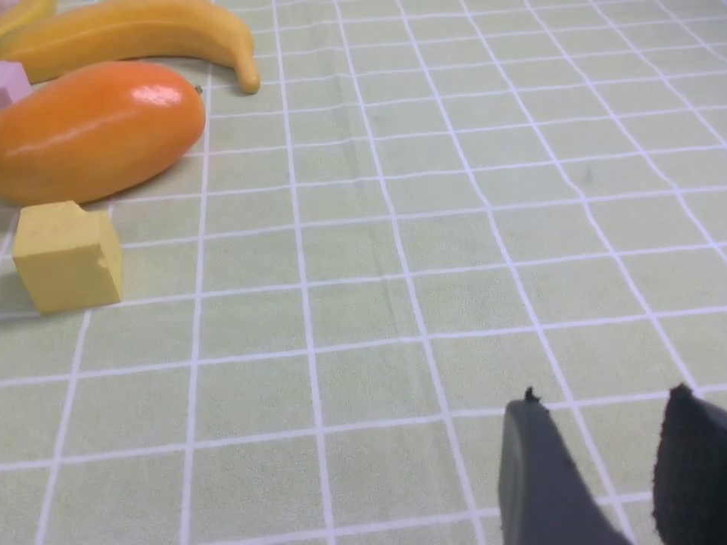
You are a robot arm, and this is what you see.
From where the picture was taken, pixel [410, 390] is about 10.4 inches away.
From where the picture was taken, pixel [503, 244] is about 12.8 inches away.
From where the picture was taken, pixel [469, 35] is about 18.9 inches away.
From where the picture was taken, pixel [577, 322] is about 11.3 inches away.
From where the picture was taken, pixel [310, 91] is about 17.2 inches away.
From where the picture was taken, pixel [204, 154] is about 15.3 inches away.
